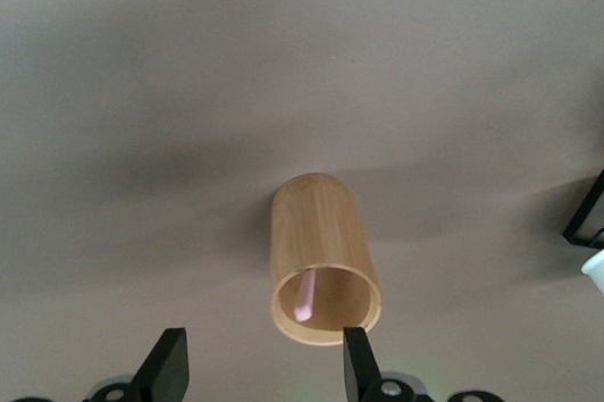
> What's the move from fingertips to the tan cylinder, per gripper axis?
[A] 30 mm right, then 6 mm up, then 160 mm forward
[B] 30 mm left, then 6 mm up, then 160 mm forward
[A]
